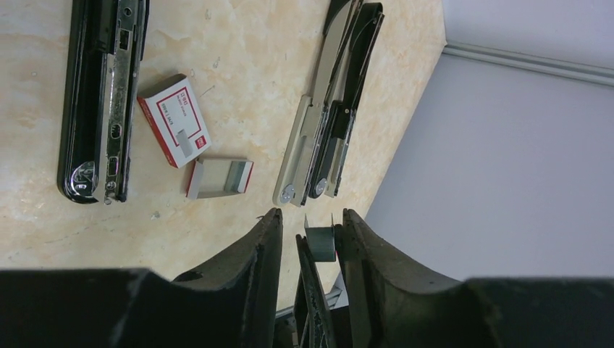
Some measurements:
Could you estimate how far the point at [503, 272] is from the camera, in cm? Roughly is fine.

70 cm

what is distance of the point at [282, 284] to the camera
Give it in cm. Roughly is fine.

55 cm

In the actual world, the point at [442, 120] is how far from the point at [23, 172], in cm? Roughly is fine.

84 cm

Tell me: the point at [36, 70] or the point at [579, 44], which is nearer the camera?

The point at [36, 70]

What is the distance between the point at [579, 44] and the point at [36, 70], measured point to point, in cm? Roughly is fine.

88 cm

